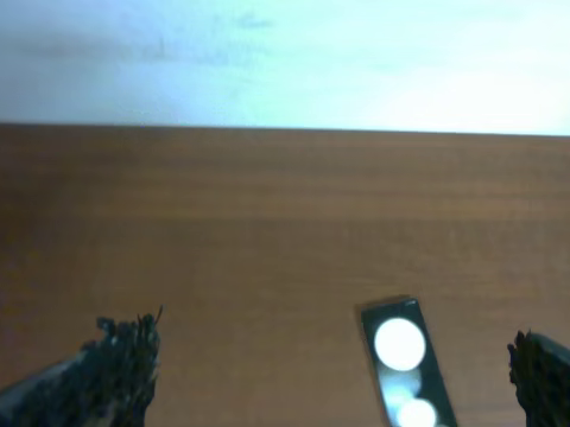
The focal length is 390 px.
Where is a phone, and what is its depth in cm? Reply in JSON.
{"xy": [401, 351], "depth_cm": 42.5}
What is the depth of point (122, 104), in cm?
51.8
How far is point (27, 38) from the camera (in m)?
0.43
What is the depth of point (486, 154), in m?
0.57
